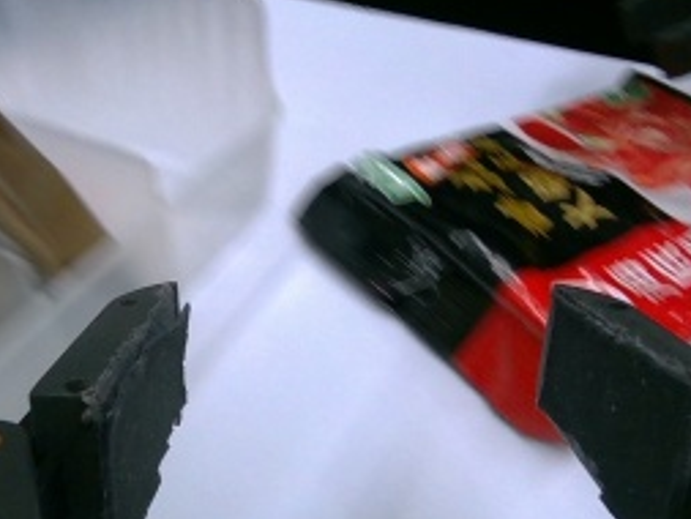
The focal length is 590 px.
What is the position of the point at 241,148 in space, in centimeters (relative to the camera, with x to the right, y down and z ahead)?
(-4.0, -4.3, 22.9)

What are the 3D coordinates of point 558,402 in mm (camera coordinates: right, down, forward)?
(34, 23, 96)

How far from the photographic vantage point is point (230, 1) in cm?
24.2

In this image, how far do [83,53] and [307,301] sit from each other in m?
0.168

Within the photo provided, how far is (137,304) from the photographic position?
3.44 inches

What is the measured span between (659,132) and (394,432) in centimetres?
21.2

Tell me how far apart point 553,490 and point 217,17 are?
0.218 m

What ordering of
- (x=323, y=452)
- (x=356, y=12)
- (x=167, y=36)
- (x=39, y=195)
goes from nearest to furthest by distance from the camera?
(x=39, y=195) < (x=323, y=452) < (x=167, y=36) < (x=356, y=12)

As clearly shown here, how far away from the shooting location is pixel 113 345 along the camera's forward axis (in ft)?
0.244

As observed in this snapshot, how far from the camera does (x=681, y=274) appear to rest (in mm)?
220

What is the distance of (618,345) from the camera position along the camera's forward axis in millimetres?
82

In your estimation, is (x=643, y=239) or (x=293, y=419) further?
(x=643, y=239)

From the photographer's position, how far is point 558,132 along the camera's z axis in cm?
30.7

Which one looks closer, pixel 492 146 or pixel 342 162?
pixel 492 146

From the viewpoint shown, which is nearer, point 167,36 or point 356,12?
point 167,36

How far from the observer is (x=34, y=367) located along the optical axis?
0.159 m

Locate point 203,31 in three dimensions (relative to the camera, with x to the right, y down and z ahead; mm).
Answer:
(-61, -97, 254)

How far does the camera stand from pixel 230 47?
0.252 metres

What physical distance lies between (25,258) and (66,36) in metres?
0.169

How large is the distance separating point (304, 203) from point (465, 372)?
0.352 ft

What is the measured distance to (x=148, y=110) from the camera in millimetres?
288

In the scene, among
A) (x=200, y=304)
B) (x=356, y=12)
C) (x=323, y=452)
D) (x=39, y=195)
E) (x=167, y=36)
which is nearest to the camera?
(x=39, y=195)

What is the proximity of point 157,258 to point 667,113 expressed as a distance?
0.268 m
